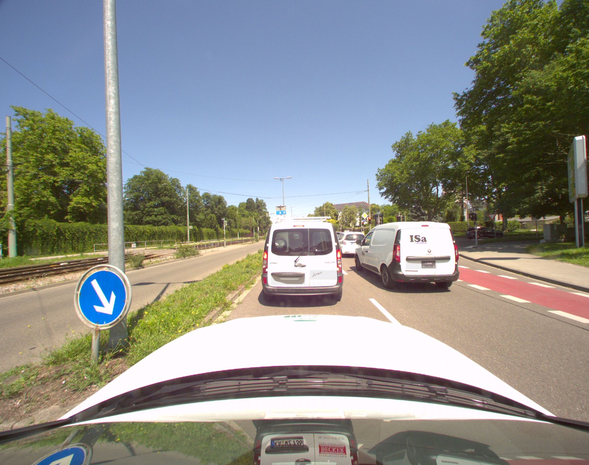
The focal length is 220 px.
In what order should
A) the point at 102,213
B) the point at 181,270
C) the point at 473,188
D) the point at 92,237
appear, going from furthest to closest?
the point at 473,188, the point at 102,213, the point at 92,237, the point at 181,270

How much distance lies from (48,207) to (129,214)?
21861mm

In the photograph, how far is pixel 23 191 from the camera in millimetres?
19861

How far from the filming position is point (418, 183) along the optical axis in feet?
130

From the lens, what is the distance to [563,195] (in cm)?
1594

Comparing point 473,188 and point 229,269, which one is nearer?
point 229,269

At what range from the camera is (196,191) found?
143 ft

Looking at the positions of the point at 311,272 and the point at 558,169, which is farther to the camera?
the point at 558,169

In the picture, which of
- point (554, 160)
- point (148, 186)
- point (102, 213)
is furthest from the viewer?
point (148, 186)

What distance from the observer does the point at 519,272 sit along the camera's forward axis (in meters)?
7.59

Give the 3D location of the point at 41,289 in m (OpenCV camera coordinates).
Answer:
(-8.10, 1.82, 6.96)

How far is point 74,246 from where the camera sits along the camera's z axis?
21.2m

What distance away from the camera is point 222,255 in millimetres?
16839

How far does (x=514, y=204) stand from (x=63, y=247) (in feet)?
124

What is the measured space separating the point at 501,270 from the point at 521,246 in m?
10.9

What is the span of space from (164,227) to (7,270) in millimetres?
25157

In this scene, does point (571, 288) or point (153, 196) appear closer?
point (571, 288)

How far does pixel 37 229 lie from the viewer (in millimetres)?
18086

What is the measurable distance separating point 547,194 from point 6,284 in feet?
100

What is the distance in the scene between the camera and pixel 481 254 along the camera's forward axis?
12543 mm

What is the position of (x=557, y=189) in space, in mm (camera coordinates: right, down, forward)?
(18771, -3004, 16012)

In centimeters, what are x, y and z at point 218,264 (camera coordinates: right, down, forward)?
(-418, 169, 1143)

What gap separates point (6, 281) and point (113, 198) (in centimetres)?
2396
